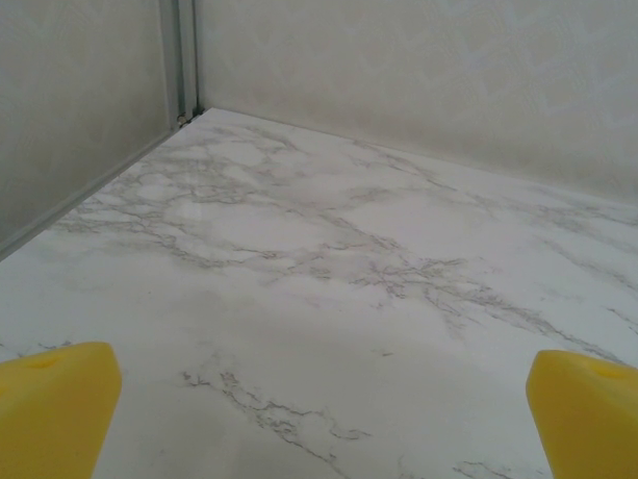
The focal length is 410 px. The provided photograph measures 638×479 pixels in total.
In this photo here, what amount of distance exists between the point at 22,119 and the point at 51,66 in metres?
0.049

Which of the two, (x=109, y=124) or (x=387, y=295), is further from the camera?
(x=109, y=124)

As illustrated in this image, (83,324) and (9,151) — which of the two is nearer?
(83,324)

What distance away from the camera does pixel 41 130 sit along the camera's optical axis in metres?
0.326

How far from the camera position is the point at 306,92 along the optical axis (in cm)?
48.2

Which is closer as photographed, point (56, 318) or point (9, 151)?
point (56, 318)

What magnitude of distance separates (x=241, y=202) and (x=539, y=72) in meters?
0.324

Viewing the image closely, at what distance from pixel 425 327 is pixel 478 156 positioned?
0.291 m

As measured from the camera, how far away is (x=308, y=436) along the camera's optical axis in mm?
191

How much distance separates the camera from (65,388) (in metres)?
0.077

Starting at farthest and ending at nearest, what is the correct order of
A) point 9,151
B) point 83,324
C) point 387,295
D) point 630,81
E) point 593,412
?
point 630,81
point 9,151
point 387,295
point 83,324
point 593,412

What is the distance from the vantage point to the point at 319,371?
0.220 metres

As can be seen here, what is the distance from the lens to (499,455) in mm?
196

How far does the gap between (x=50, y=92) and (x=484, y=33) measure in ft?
1.294

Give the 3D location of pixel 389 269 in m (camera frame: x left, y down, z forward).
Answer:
(-0.051, 0.021, 0.294)

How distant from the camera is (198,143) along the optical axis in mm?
407

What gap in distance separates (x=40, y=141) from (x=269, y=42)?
0.258 m

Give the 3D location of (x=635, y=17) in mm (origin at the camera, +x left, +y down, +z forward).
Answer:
(-282, -198, 360)

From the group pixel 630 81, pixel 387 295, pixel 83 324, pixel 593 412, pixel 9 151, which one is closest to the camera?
pixel 593 412

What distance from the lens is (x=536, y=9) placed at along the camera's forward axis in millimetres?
375

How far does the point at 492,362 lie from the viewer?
0.239m

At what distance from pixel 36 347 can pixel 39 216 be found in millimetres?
190

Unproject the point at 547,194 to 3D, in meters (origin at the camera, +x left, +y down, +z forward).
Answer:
(-0.237, -0.047, 0.418)
